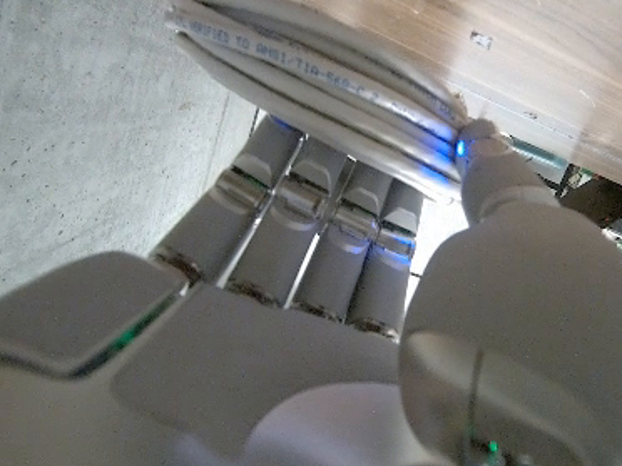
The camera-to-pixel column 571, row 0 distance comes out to 14.3 centimetres.
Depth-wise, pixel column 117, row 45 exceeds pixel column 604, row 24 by 64.8 centimetres.
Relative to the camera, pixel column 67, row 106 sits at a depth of 71.7 centimetres.
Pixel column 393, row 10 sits 27.4 centimetres from the camera.
